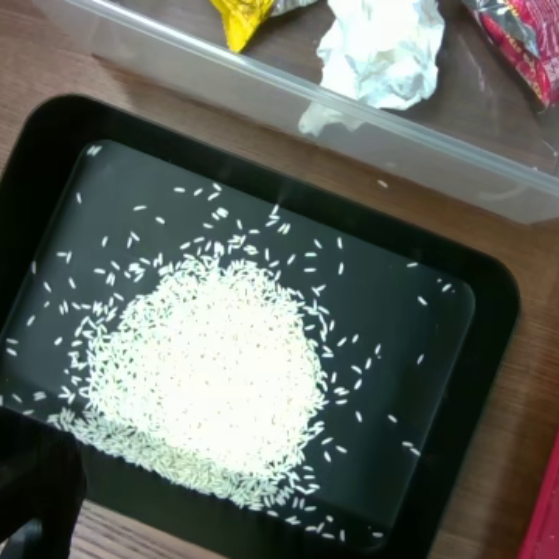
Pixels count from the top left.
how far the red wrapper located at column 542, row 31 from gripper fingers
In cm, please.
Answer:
24.8 centimeters.
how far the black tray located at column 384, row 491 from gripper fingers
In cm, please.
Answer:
20.9 centimeters.
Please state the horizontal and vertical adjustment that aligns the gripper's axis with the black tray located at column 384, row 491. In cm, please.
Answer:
3.0 centimeters to the right, 15.9 centimeters down.
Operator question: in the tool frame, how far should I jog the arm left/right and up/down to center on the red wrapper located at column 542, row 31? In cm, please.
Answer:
10.7 centimeters to the right, 7.4 centimeters up.
